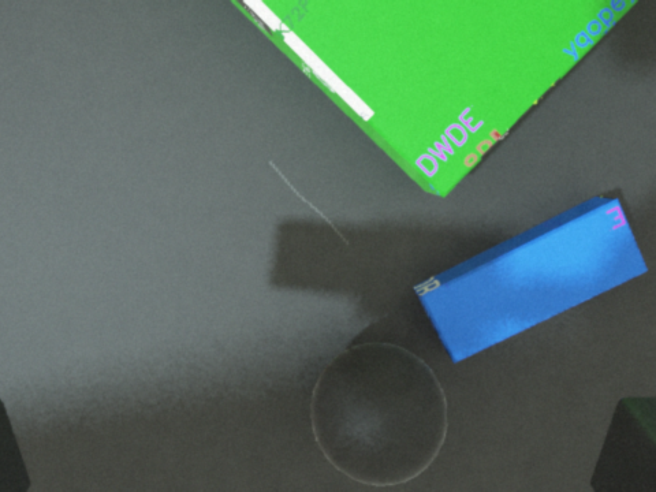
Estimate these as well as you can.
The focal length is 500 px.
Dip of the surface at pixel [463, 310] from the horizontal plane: 0°
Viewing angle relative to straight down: 10°
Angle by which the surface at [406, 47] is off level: 0°
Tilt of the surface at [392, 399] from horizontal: 36°
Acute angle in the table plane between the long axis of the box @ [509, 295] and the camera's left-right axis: 27°
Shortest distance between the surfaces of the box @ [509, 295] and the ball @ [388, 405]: 0.8 centimetres
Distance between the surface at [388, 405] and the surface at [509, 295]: 5.1 centimetres
